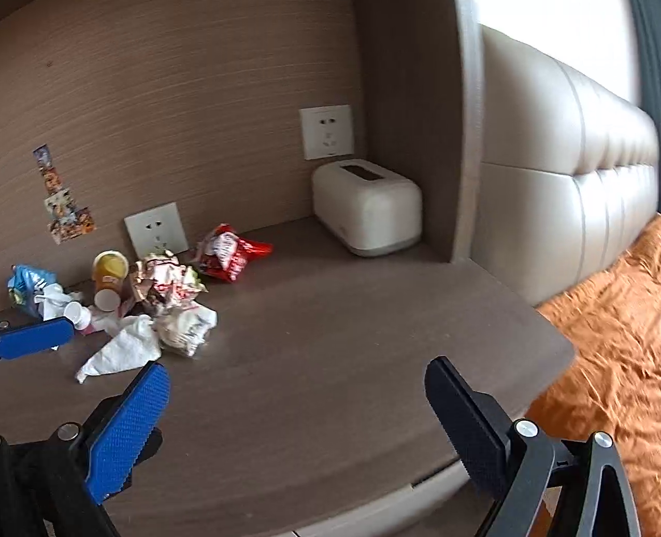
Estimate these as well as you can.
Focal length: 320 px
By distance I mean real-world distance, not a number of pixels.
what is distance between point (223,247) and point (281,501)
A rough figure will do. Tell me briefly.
Just about 0.29 m.
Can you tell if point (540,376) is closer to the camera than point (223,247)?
Yep.
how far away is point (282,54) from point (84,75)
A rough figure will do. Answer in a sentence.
It comes to 0.29 m.
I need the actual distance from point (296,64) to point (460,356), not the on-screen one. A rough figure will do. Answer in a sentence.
It's about 0.44 m.
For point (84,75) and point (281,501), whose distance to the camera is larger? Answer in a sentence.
Point (84,75), it's more distant.
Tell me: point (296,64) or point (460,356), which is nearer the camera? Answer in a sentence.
I'd say point (460,356).
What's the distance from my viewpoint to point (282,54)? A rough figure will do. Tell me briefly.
Approximately 0.39 m.
